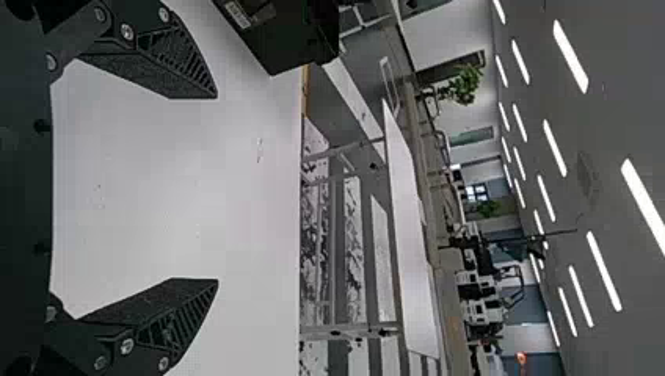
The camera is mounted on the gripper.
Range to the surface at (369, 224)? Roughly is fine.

Roughly 3.51m from the viewpoint.

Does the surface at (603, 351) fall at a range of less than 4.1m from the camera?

No

